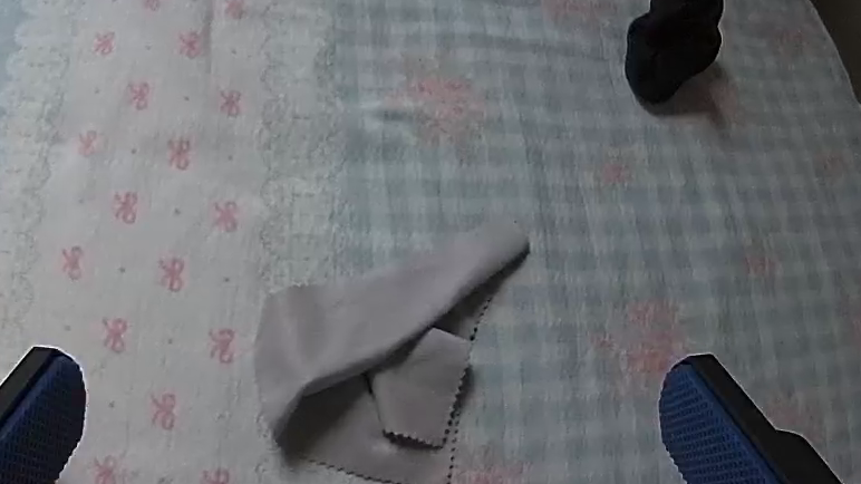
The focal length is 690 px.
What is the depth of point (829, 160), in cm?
36.4
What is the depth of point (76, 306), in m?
0.28
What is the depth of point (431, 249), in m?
0.31
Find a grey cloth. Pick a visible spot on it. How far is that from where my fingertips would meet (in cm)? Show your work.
Where the fingertips would meet: pixel (373, 340), depth ~ 13.1 cm
Grey cloth: pixel (359, 367), depth ~ 26.6 cm
Ahead = object depth - fingertip depth = 26.6 - 13.1 = 13.5 cm
Right of the fingertips ~ -0.6 cm
Down from the fingertips ~ 4.8 cm
Total distance = sqrt(ahead**2 + right**2 + down**2) = sqrt(13.5**2 + (-0.6)**2 + 4.8**2) = 14.3 cm
